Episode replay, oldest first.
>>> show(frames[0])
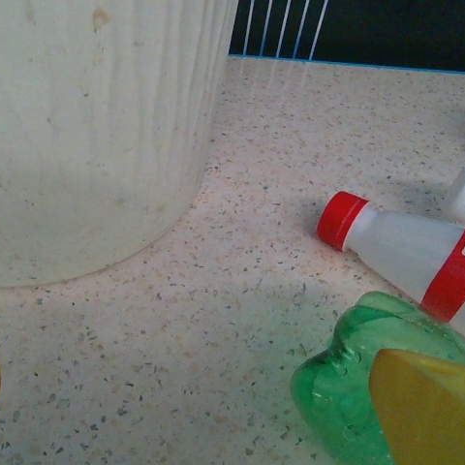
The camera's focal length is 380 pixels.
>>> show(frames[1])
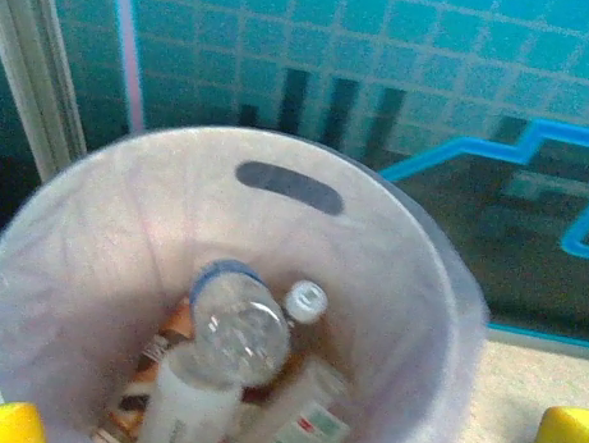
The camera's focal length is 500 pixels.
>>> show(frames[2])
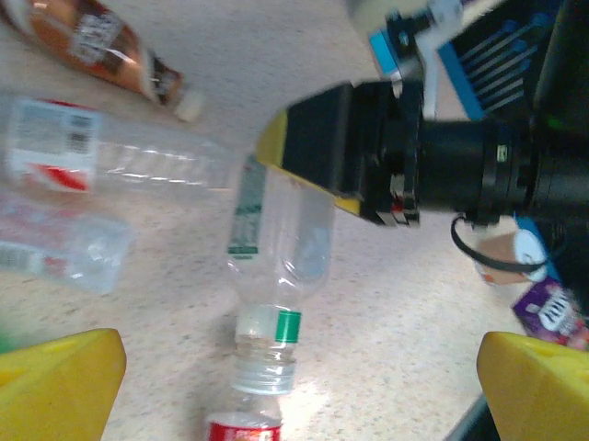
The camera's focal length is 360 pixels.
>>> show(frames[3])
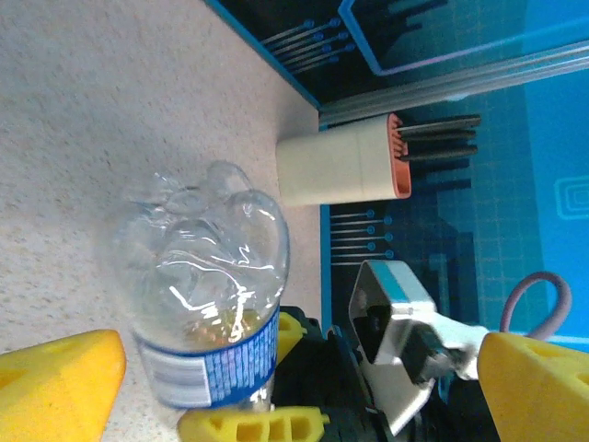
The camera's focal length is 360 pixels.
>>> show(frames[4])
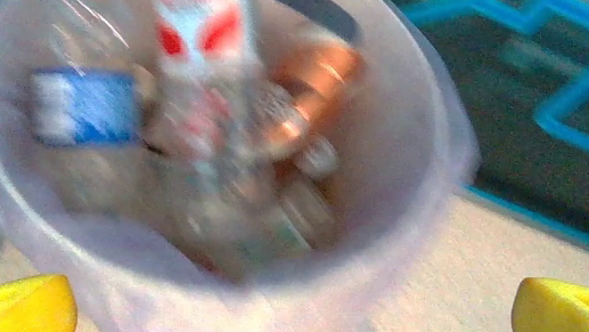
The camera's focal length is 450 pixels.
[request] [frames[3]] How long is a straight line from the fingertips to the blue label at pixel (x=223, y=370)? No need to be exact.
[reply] approx. 5cm
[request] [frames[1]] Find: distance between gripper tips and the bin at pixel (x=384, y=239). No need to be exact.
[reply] approx. 26cm
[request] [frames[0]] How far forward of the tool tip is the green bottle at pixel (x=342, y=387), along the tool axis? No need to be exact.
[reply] approx. 2cm
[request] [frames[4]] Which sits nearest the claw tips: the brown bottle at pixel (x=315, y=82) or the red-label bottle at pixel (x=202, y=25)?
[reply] the red-label bottle
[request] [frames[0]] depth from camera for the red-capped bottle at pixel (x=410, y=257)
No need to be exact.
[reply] approx. 18cm
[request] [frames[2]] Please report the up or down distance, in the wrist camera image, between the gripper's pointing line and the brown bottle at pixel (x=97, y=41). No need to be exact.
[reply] 7cm up
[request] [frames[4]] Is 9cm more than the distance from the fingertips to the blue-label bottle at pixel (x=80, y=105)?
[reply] no
